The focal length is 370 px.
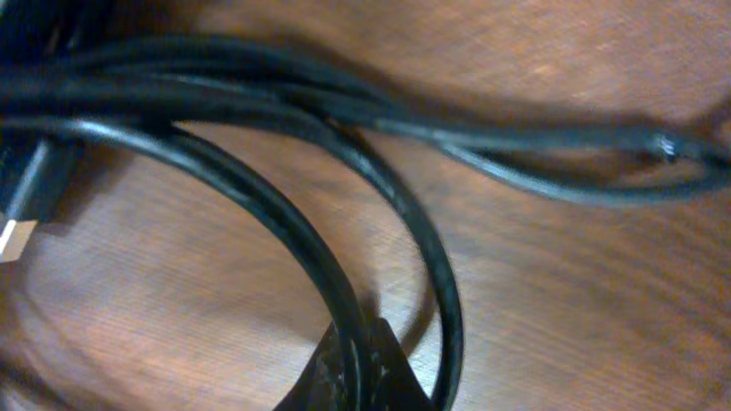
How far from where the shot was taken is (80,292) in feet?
0.29

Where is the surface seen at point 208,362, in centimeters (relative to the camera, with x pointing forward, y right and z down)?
(9.7, -4.2, 4.1)

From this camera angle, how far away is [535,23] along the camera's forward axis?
0.09 m

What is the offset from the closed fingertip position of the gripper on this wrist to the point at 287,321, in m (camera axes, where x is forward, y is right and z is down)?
(0.003, -0.020, -0.003)

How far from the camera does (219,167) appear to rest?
75 mm

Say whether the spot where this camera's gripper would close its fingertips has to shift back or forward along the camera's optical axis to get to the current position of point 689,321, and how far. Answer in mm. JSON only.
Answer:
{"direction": "forward", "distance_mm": 26}

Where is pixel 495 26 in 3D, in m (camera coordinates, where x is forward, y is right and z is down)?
(0.088, 0.031, -0.043)

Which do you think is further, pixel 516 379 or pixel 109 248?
pixel 516 379

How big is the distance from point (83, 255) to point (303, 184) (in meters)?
0.05

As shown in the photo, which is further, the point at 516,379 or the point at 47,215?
the point at 516,379

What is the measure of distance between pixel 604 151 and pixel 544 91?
0.084 ft

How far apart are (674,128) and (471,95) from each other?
62mm

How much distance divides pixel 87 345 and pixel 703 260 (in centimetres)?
17.8

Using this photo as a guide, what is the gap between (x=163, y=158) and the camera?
0.235 ft

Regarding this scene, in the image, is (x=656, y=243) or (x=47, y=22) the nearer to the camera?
(x=47, y=22)

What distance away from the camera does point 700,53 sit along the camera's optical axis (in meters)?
0.10

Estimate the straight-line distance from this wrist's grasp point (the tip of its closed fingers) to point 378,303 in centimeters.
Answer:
1.0

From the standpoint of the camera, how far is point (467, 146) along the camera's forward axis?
9.1 cm

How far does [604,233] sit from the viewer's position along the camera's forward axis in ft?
0.35

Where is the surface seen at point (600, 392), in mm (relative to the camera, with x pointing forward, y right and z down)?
(122, 78, 62)

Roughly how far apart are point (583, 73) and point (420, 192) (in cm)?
5.1

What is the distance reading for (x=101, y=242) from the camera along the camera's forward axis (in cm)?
8.6

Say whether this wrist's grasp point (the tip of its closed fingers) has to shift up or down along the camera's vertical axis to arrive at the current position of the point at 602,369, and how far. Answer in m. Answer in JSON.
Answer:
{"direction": "down", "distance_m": 0.020}

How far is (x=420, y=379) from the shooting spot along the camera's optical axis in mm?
108

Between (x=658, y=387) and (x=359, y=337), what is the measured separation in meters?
0.12
